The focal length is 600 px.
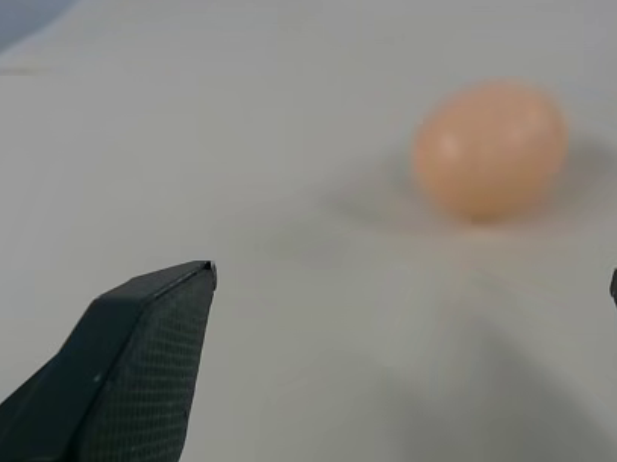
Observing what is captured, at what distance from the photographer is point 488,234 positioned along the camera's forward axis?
7.26 inches

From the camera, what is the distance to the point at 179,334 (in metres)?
0.088

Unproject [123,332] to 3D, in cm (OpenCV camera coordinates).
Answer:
(-2.1, 1.2, 7.2)

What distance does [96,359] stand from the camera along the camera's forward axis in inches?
2.69

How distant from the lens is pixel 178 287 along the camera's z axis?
8.8 centimetres

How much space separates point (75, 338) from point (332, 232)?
132mm

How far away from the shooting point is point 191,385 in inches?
3.70

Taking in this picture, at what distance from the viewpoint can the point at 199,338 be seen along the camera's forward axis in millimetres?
98

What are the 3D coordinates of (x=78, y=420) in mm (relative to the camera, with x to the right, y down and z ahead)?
(-23, 19, 62)

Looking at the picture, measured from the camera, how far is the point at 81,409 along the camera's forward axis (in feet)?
0.205

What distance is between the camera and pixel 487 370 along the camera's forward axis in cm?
13.7

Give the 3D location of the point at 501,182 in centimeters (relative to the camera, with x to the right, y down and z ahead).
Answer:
(5.7, -1.4, 17.2)

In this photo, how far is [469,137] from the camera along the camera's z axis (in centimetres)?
17.1
